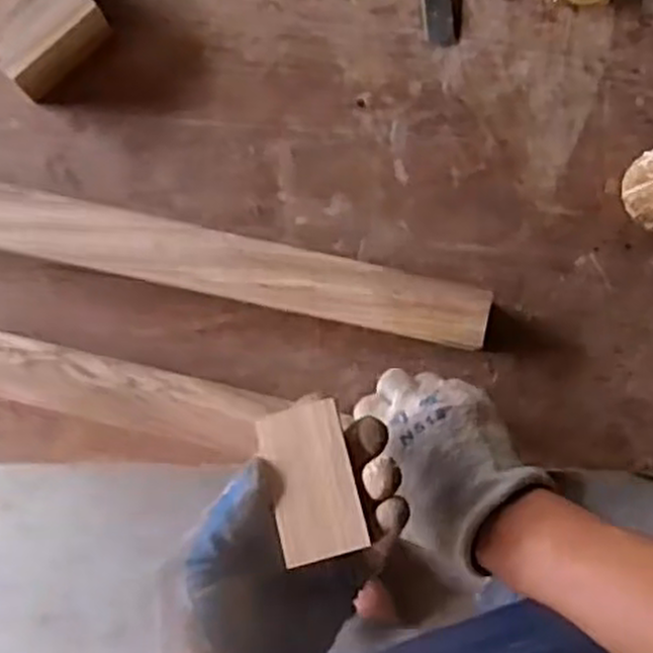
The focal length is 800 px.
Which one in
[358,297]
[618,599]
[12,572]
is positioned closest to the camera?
[618,599]

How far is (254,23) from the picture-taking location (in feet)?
2.093

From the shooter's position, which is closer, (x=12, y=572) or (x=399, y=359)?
(x=399, y=359)

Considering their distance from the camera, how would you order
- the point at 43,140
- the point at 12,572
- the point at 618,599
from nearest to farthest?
1. the point at 618,599
2. the point at 43,140
3. the point at 12,572

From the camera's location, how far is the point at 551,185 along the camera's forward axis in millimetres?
625

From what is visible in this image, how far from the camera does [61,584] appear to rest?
1341mm

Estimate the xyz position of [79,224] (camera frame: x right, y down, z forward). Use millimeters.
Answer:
(-170, -70, 579)

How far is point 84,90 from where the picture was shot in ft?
2.072

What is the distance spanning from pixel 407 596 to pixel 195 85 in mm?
919

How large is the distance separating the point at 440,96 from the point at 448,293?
169 mm

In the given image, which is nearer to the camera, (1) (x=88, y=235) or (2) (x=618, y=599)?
(2) (x=618, y=599)

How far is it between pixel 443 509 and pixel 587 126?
13.34 inches

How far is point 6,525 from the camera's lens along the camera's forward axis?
1.342 meters

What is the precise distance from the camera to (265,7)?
0.640m

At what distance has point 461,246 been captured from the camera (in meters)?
0.618

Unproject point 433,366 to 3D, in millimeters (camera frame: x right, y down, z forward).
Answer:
(83, 31, 608)

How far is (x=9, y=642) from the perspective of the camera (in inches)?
52.40

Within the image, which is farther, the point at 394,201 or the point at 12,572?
the point at 12,572

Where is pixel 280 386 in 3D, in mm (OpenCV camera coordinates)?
(-33, 45, 603)

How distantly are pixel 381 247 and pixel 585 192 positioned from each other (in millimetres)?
170

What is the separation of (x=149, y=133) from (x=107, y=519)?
0.876 meters

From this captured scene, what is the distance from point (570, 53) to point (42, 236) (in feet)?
1.402

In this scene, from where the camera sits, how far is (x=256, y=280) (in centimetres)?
57.6
